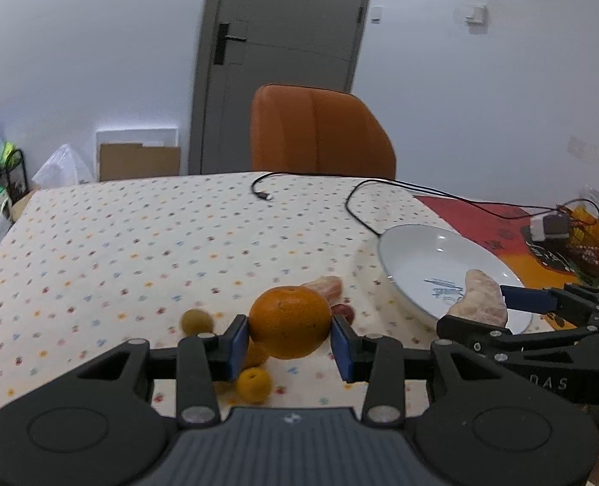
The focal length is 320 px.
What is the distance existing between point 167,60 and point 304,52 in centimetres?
73.7

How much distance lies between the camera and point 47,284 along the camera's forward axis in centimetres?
24.7

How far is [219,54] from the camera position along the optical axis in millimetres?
1381

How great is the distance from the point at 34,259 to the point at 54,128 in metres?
1.52

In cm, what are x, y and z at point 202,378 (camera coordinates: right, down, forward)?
(-2.5, 3.5, 7.5)

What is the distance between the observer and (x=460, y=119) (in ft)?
3.43

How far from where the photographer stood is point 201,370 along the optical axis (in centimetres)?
7.9

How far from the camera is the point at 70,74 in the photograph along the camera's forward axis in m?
1.13

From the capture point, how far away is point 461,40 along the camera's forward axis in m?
0.94

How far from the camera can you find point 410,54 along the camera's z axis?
1227mm

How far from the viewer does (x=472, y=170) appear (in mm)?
1032

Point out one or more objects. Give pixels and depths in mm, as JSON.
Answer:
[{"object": "table", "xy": [124, 235], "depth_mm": 344}, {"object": "orange chair", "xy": [320, 134], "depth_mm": 773}]

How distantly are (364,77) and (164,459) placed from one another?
187.1 cm

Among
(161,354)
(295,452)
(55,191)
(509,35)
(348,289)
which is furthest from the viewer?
(509,35)

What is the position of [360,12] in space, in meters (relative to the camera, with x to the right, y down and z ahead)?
(0.361, -1.345, 1.462)

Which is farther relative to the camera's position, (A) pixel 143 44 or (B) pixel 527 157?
(A) pixel 143 44

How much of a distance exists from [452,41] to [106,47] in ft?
5.22

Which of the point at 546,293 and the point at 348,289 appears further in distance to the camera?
the point at 348,289
